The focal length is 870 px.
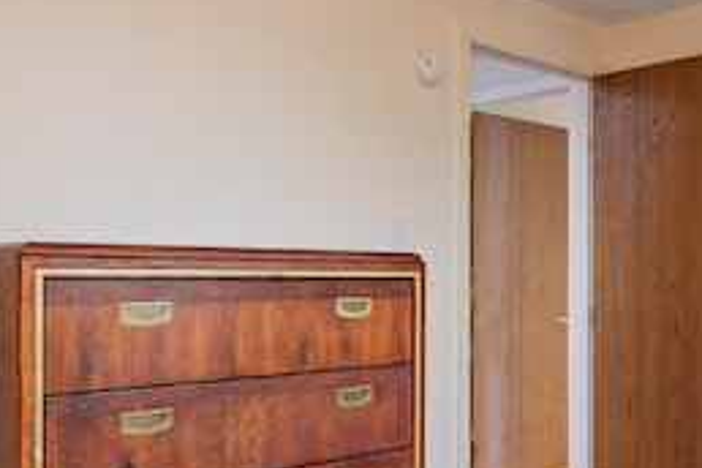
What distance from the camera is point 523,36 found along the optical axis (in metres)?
3.32

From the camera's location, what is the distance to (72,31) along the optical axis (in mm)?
2311

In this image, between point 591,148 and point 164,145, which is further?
point 591,148

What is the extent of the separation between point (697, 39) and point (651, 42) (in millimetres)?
222

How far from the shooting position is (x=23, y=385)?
1.63 m

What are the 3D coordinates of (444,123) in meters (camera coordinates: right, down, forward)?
(0.34, -0.37, 3.04)

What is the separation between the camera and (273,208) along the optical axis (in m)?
2.63

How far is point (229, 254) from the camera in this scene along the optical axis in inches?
73.6

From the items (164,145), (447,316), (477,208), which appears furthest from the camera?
(477,208)

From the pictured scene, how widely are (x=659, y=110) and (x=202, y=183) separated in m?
1.86

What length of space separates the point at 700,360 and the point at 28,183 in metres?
2.34

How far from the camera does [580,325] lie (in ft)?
12.0

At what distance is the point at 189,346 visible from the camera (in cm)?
181

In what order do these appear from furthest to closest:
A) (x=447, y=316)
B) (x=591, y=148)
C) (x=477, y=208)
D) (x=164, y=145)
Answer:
(x=477, y=208) → (x=591, y=148) → (x=447, y=316) → (x=164, y=145)

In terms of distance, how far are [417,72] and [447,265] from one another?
0.65 m

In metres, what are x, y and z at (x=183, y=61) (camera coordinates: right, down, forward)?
(-0.42, -0.44, 2.48)

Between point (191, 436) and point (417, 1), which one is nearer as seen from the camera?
point (191, 436)

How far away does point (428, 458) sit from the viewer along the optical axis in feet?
9.43

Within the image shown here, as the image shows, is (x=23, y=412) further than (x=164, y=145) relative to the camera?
No

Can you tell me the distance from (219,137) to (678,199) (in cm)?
178

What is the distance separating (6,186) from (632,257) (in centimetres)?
229

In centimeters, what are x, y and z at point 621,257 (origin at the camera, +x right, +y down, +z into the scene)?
(112, 9, 347)

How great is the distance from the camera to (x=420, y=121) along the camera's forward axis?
9.78ft
